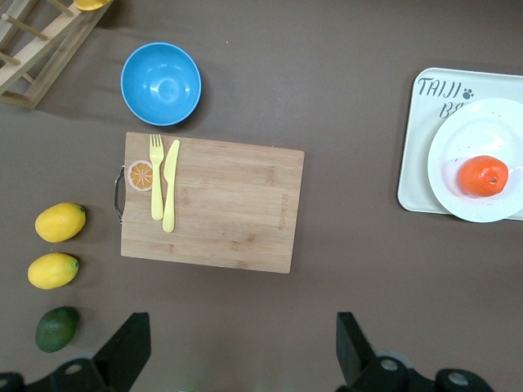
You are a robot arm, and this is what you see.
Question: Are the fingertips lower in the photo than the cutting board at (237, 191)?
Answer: Yes.

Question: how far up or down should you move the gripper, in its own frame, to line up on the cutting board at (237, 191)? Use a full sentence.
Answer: In gripper coordinates, the vertical correction needed to align with the cutting board at (237, 191) is 3.9 cm up.

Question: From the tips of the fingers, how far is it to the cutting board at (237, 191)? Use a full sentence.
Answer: The distance separating the cutting board at (237, 191) from the fingertips is 43.8 cm.

